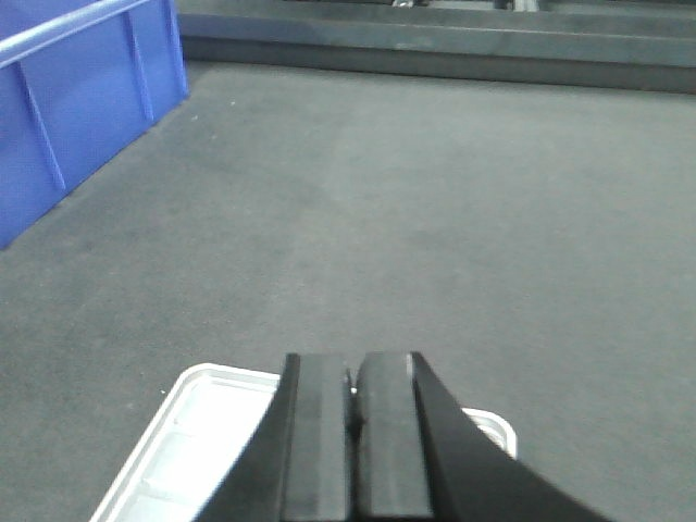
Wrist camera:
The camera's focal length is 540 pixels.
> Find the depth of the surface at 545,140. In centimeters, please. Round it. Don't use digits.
seventy-one centimetres
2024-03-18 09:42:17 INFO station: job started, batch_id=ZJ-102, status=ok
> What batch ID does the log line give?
ZJ-102
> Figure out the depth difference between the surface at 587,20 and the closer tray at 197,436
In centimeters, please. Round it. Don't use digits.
fifty-five centimetres
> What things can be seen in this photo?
Blue bin, white tray, gripper fingers, grey surface, dark metal ledge
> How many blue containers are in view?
One
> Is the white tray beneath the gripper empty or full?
Empty
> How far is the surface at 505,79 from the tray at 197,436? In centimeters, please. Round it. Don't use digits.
seventy-three centimetres
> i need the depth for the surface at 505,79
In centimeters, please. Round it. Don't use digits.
eighty-seven centimetres
